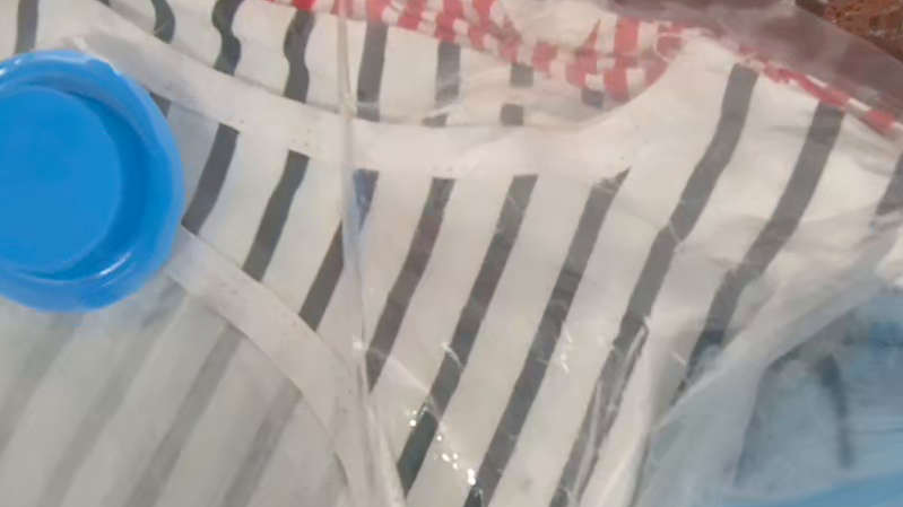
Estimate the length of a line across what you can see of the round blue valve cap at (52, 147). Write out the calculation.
Actual size ≈ 6.1 cm
Edge pixels: (34, 52), (85, 310)
Size in pixels = √((85 - 34)² + (310 - 52)²) = 263 px
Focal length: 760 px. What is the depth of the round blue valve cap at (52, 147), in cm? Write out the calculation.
Depth = focal length × actual size / size in pixels = 760 × 6.1 / 263 = 17.6 cm
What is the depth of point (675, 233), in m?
0.201
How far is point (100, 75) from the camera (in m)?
0.188
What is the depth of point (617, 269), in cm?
19.7
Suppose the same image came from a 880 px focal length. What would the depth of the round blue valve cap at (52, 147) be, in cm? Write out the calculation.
Depth = focal length × actual size / size in pixels = 880 × 6.1 / 263 = 20.4 cm
